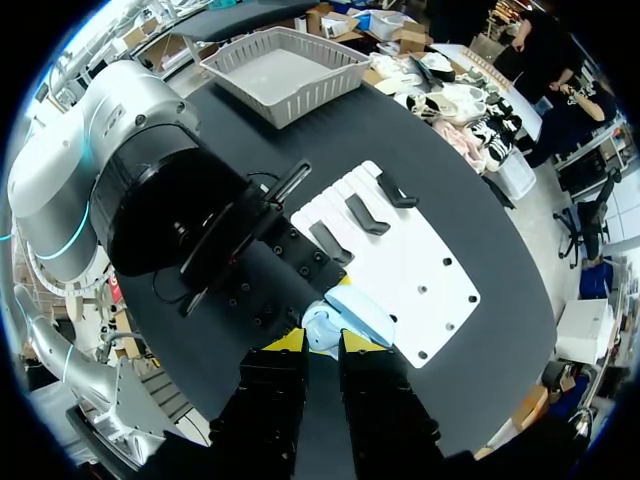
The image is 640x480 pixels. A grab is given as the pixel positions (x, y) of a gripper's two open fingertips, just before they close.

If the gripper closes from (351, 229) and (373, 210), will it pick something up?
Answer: Yes

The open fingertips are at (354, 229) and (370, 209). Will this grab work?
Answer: Yes

